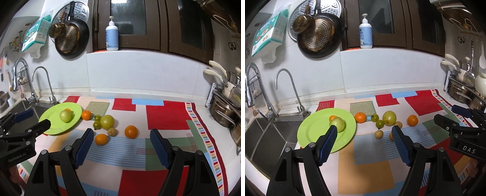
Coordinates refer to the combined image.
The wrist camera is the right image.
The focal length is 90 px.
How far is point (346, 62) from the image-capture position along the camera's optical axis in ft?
1.30

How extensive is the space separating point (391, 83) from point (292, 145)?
0.55m

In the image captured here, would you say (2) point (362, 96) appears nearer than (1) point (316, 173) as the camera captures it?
No

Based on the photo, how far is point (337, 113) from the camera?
1.188ft

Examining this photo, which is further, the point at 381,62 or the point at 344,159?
the point at 381,62

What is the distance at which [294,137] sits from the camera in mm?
290

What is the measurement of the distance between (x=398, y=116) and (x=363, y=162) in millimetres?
218

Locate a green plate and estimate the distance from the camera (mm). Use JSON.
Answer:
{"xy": [312, 132], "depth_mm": 282}

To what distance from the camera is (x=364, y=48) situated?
0.39 metres

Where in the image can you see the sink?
(265,135)

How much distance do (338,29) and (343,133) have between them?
40.1 centimetres

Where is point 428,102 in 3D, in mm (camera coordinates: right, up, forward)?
(330, -2, 398)

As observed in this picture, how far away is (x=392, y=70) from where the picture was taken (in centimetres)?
44.0

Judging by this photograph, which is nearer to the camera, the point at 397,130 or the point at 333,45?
the point at 397,130

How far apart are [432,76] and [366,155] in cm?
60.1

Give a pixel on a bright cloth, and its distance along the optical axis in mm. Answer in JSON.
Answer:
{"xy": [365, 168], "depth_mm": 183}

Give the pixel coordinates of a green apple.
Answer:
(337, 124)

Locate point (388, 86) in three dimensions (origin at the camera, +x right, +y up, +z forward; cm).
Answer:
(12.7, 8.7, 47.7)

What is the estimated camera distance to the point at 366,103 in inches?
17.01

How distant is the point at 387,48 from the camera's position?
0.39 meters

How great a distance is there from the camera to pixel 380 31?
1.280ft
